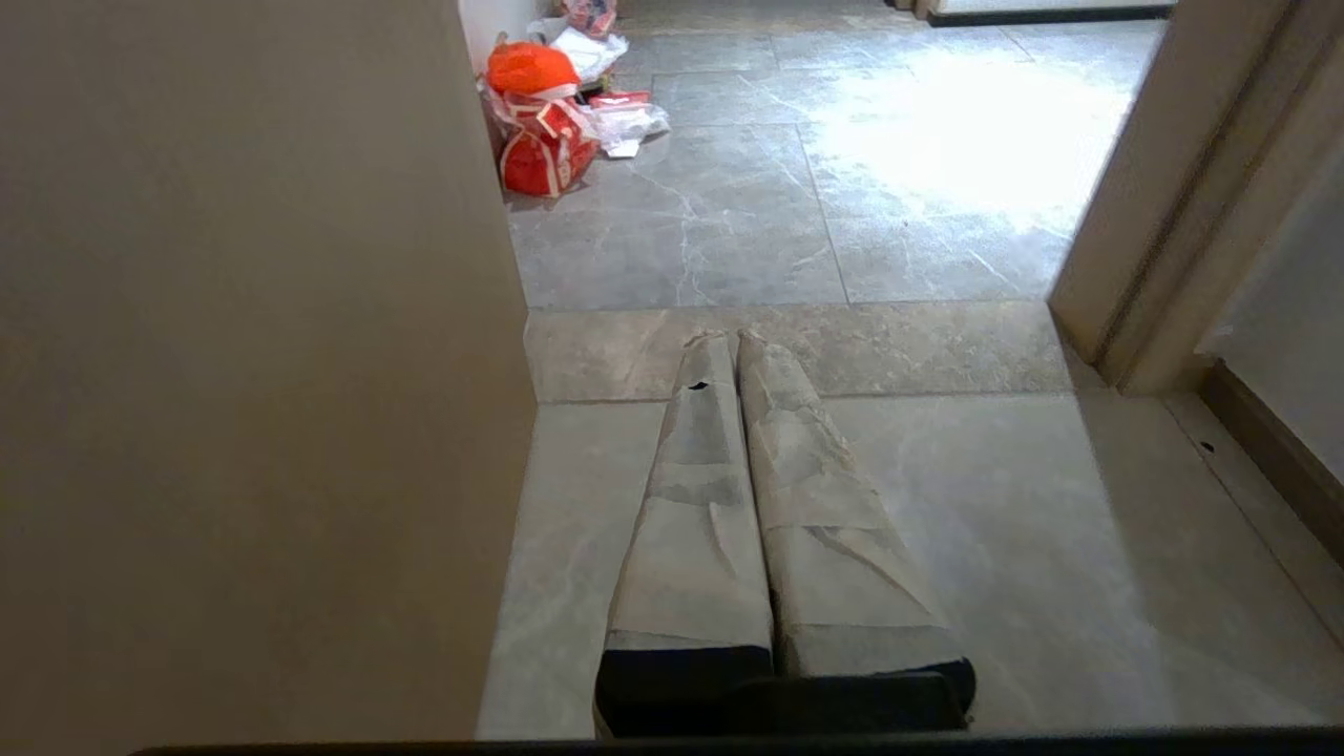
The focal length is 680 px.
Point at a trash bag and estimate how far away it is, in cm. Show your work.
Position in the image: (529, 69)
Edges: (488, 63), (578, 77)
Apparent span = sqrt((578 - 488)^2 + (77 - 63)^2) = 91 px
Actual span: about 19.6 cm
Depth = focal length * actual span / apparent span = 680 * 19.6 / 91 = 146.5 cm
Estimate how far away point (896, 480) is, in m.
1.00
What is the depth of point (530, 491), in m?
1.01
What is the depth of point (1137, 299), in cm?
103.7
